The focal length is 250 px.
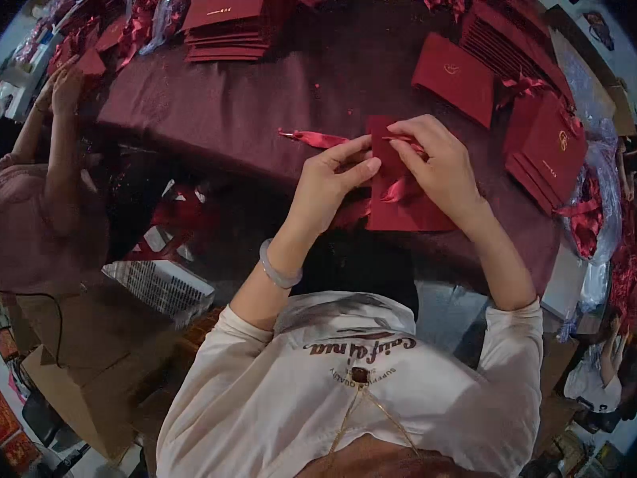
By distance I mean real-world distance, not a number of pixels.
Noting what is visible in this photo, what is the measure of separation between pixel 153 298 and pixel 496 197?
1.51m

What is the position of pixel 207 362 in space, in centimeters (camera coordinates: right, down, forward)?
(-12.2, 13.6, 22.5)

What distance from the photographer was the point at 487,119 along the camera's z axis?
0.934ft

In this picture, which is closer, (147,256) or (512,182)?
(512,182)

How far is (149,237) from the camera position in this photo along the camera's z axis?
1060 millimetres

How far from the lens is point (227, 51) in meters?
0.29

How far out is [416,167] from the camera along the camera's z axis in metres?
0.24

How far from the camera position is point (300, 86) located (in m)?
0.30

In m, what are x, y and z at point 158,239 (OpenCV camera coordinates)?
(-0.869, 0.000, 1.123)

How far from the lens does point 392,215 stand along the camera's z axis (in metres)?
0.29

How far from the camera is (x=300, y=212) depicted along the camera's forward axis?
0.26 metres

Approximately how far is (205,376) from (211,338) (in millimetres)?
85

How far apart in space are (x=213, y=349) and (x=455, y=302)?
52.2 cm

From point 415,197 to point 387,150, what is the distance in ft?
0.22

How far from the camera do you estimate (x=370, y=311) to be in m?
0.44

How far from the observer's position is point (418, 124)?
221mm

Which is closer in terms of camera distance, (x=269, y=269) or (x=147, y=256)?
(x=269, y=269)

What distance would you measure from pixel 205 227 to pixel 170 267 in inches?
12.00

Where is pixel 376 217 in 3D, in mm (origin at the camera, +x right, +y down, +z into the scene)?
(69, -27, 289)

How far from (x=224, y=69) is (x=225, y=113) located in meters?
0.09
